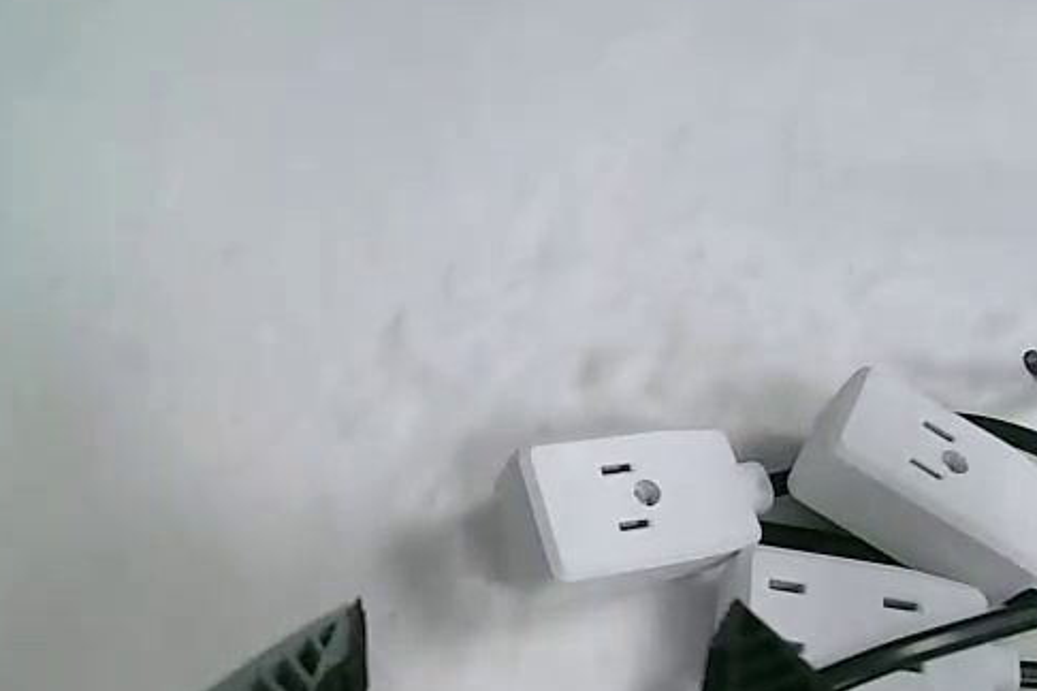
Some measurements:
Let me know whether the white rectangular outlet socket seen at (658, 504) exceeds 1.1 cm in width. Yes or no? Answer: yes
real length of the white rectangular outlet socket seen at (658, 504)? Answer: roughly 4.5 cm
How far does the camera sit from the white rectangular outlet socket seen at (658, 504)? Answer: roughly 17.0 cm
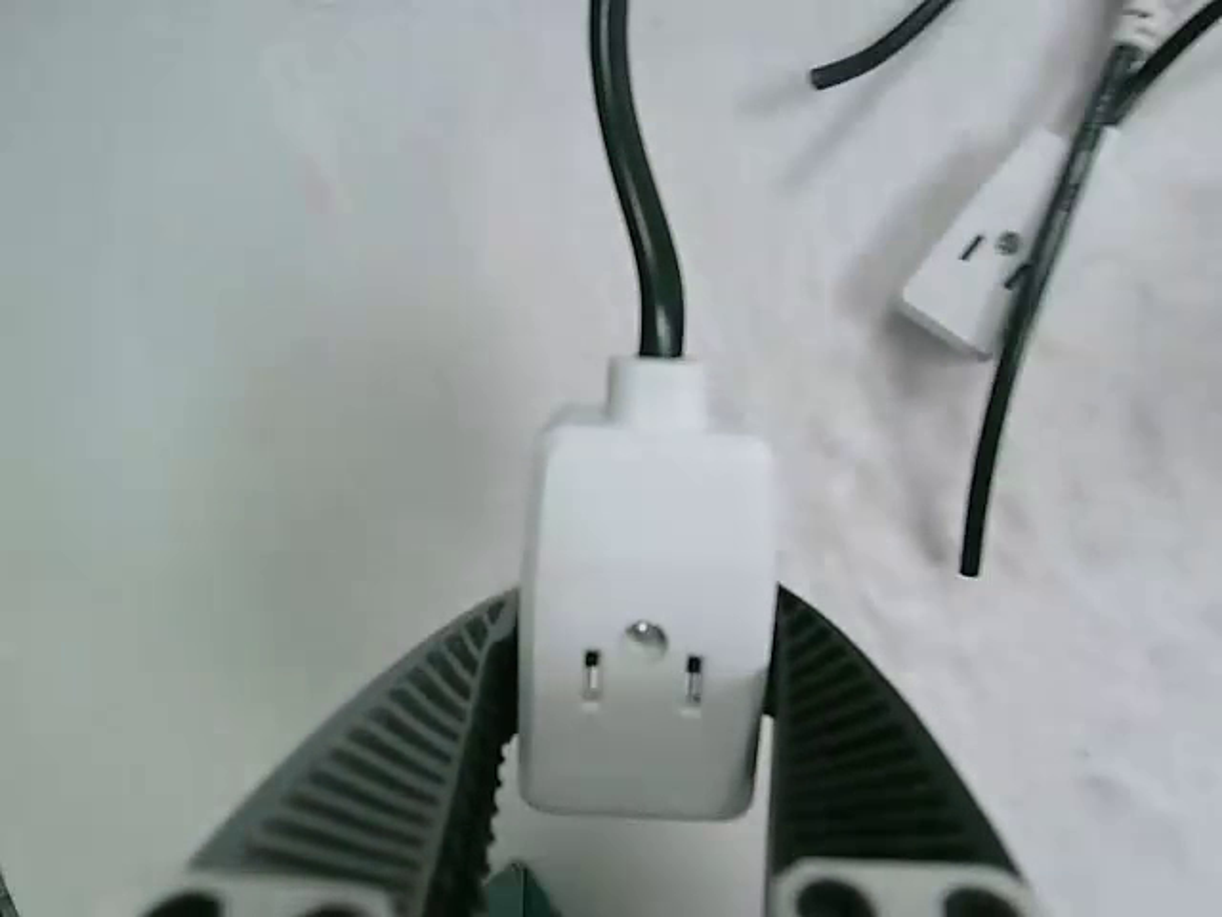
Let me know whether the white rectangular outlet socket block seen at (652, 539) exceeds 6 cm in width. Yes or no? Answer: no
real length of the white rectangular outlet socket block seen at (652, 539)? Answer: roughly 5.8 cm
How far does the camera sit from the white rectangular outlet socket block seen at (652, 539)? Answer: roughly 10.9 cm
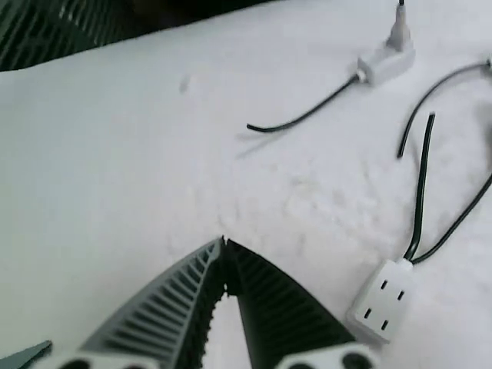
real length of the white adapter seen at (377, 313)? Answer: roughly 5.7 cm
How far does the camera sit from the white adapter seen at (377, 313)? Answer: roughly 23.3 cm
